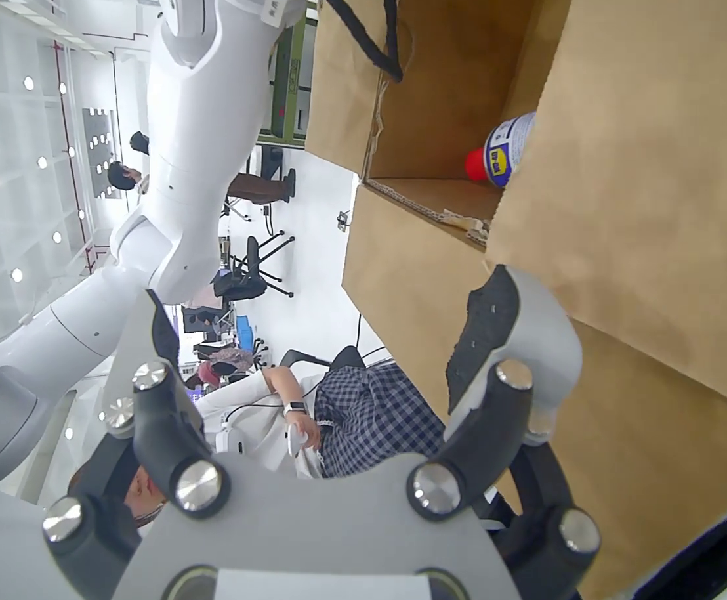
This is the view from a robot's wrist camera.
(1) Camera distance of the spot at pixel [329, 129]?
Solution: 33.3 centimetres
(2) What depth does the camera see the spot at pixel [279, 507] at?
Solution: 5.7 centimetres
(3) Give me the depth of the spot at pixel [325, 124].
Solution: 33.7 centimetres
